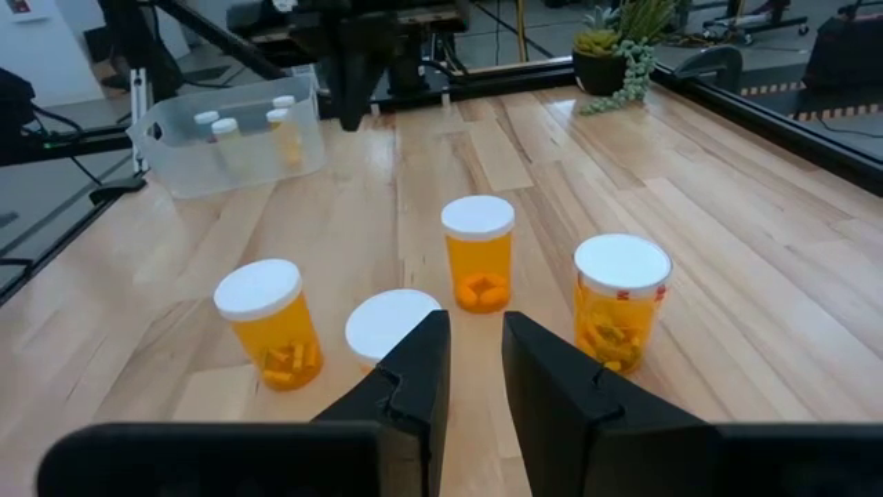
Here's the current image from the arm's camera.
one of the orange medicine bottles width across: 1.6 in
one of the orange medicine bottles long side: 3.0 in
